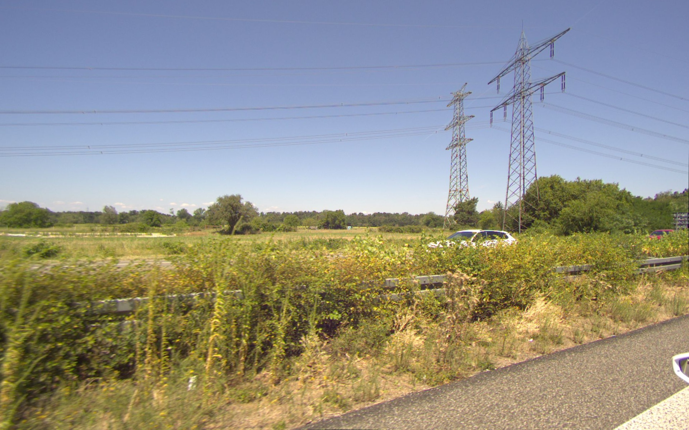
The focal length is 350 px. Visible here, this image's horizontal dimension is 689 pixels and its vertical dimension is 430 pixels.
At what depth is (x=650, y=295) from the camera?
673cm

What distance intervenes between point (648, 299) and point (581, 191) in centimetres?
7444

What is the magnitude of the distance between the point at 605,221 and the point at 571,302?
6297 cm

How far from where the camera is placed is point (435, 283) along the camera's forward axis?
5027 mm

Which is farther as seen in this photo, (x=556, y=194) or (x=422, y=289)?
(x=556, y=194)

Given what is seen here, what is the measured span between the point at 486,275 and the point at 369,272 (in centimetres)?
192

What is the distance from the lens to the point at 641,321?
5.44 metres

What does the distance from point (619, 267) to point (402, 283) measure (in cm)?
505

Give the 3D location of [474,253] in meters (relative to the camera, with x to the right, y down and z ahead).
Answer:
(1.95, 0.52, 5.39)

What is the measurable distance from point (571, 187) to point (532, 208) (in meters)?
7.93

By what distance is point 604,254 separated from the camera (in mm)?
6923

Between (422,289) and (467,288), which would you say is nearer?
(467,288)

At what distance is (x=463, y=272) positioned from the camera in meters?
4.91

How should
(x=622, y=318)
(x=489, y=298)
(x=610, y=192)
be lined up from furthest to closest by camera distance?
(x=610, y=192)
(x=622, y=318)
(x=489, y=298)

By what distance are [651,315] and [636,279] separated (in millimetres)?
2795

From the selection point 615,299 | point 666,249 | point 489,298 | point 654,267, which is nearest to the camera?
point 489,298

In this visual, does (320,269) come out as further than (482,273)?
No

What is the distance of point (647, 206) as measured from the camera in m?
60.4

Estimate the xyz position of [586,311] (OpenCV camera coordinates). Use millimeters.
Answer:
(3812, 1434, 5629)

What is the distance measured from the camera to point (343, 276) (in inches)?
162

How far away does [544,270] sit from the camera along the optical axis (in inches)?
240

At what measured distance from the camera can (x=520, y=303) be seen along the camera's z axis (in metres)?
5.75

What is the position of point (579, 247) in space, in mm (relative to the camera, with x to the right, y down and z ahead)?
(4805, 588, 7325)
